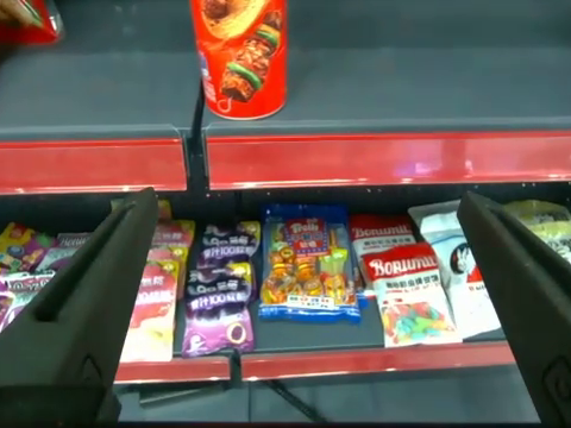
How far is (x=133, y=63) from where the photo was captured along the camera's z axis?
0.355 meters

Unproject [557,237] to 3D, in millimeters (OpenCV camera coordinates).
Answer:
(511, 44, 727)

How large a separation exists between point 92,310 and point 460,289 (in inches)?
25.89

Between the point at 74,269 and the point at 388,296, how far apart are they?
59.1 centimetres

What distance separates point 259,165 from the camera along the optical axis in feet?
0.942

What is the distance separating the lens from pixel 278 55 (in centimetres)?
27.1

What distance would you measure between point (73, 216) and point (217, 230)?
301mm

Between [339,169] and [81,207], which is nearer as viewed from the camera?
[339,169]

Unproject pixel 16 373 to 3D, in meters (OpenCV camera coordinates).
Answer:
(-0.046, 0.027, 0.064)

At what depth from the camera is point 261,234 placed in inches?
27.55

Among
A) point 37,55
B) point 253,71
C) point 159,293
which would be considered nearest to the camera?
point 253,71

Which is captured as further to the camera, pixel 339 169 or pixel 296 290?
pixel 296 290

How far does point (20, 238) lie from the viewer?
2.293 ft

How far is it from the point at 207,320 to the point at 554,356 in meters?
0.564

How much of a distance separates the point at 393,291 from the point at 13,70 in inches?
22.31

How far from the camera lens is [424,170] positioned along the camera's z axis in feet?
0.973

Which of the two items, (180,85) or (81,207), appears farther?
(81,207)

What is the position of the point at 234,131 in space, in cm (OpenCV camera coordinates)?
(-3.7, -6.0, 28.3)

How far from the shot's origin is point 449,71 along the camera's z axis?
363mm

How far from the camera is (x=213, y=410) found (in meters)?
0.860

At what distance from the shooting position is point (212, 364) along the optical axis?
57.7 centimetres

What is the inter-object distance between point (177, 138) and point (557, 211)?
31.64 inches

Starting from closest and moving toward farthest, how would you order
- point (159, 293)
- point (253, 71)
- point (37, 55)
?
point (253, 71)
point (37, 55)
point (159, 293)
